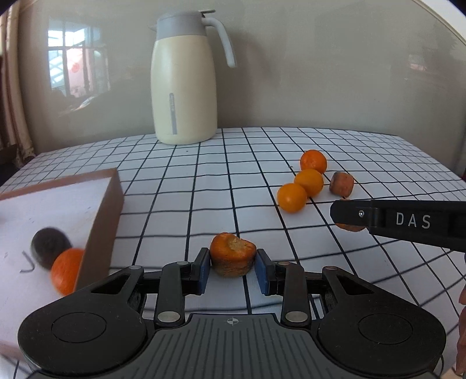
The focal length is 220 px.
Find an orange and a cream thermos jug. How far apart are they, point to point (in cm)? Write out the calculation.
Orange: at (291, 196), depth ≈ 21.8 cm
Cream thermos jug: at (183, 87), depth ≈ 34.7 cm
Offset across the image ≈ 24.9 cm
Depth offset = 34.7 - 21.8 = 12.9 cm
Straight-line distance = √(offset across the image² + depth offset²) = √(24.9² + 12.9²) = 28.0 cm
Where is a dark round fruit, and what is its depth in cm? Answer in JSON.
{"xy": [49, 242], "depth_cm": 14.2}
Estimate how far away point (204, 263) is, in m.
0.12
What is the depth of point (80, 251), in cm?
13.4
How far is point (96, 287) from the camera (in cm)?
7.0
